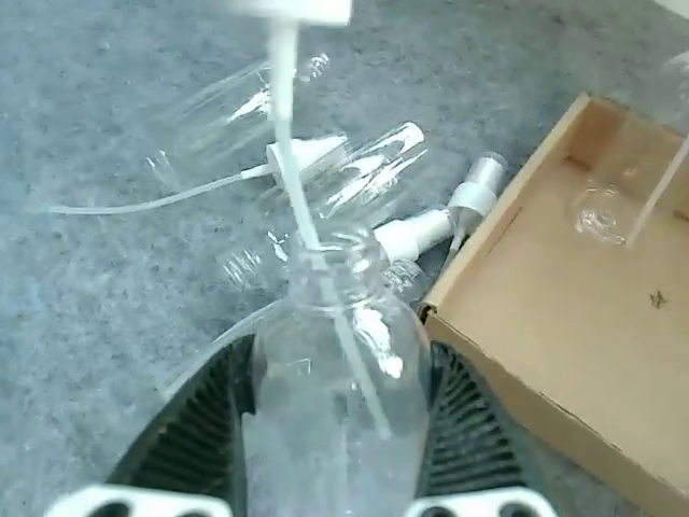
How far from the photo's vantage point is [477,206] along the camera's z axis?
0.754ft

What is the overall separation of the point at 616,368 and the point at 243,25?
0.298 m

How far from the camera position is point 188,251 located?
23.5 centimetres

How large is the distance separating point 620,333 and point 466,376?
0.148m

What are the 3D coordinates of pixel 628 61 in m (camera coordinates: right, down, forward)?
(0.179, -0.131, 0.322)

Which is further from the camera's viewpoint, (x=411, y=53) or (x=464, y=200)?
(x=411, y=53)

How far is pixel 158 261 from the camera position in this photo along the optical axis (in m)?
0.232

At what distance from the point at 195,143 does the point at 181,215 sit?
4.9 centimetres

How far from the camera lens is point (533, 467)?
82mm

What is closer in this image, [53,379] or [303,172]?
[53,379]

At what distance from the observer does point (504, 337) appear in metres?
0.219

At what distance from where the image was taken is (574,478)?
0.627 feet

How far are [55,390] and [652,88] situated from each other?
369 millimetres

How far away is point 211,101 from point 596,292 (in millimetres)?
234

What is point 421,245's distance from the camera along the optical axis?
227 millimetres

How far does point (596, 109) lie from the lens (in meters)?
0.244

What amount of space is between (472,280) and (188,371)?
0.439 ft

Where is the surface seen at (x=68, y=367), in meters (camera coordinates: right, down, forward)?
(-0.121, 0.046, 0.204)

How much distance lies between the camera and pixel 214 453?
0.088m

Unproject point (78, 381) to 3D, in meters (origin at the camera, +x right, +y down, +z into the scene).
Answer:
(-0.116, 0.051, 0.201)

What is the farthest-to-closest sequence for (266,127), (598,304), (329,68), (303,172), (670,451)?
(329,68)
(266,127)
(303,172)
(598,304)
(670,451)

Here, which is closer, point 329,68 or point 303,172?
point 303,172

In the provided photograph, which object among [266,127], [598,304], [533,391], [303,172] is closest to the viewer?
[533,391]
